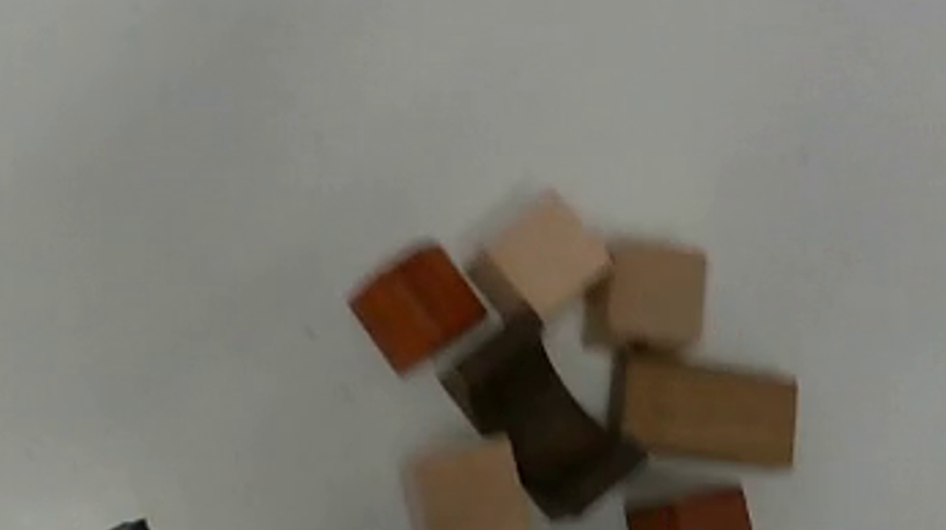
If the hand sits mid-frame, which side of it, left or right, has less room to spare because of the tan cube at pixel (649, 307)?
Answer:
right
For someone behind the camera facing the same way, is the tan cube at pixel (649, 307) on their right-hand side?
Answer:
yes
